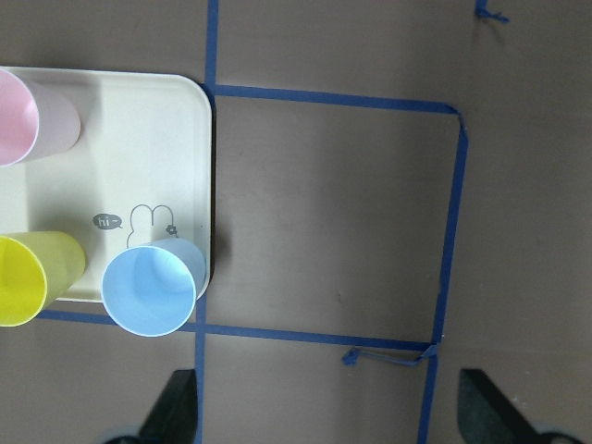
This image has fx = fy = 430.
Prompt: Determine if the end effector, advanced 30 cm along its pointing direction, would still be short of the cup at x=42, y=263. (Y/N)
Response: N

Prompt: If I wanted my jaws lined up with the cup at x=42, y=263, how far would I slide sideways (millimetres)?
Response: left 220 mm

